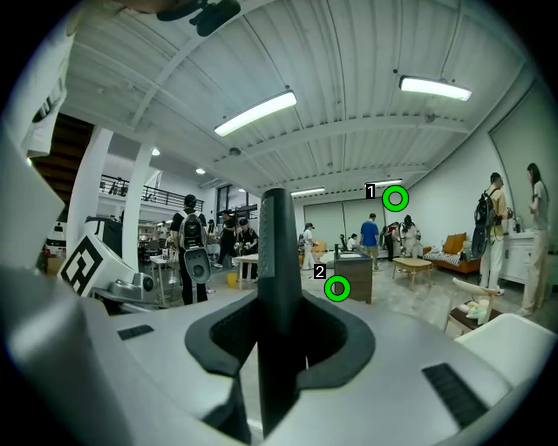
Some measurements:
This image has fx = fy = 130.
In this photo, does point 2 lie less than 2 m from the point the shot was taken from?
Yep

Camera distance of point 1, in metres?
3.95 m

